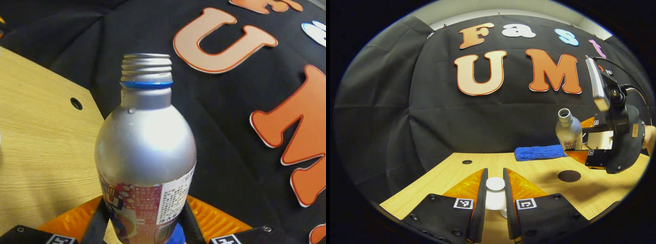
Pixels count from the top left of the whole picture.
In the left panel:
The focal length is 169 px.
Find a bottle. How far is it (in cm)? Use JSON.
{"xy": [145, 147], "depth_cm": 7.5}
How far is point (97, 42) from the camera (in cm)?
59.9
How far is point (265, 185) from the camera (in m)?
0.32
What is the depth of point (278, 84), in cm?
32.8
